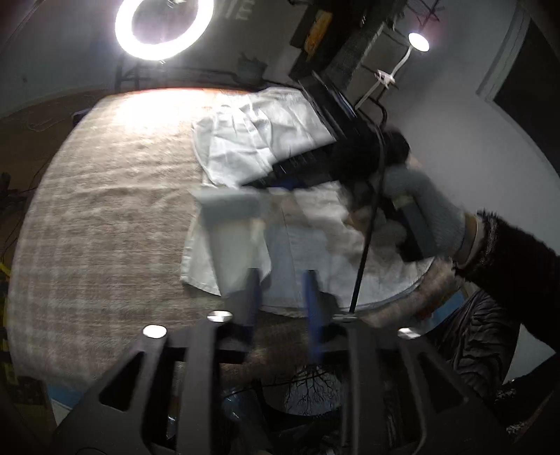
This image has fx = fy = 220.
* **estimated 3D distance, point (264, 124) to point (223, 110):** 90 millimeters
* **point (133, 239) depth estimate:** 209 millimeters
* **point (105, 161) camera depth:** 254 millimeters
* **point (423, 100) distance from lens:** 1046 millimeters
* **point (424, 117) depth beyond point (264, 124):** 676 millimeters
